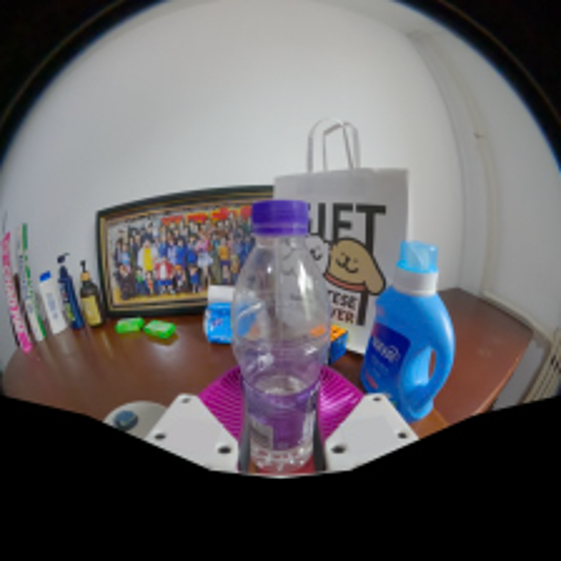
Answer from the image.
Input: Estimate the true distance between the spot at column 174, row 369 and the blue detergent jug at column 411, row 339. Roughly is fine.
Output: About 399 millimetres apart.
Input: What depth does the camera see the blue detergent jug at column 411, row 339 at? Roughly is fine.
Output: Close to 213 millimetres.
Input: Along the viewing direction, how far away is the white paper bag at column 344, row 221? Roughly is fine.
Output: Estimated at 366 millimetres.
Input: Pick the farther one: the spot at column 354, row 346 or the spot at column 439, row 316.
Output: I'd go with the spot at column 354, row 346.
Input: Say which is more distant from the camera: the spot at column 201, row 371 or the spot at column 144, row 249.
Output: The spot at column 144, row 249, I'd say.
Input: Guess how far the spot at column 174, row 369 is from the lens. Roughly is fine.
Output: Around 358 millimetres.
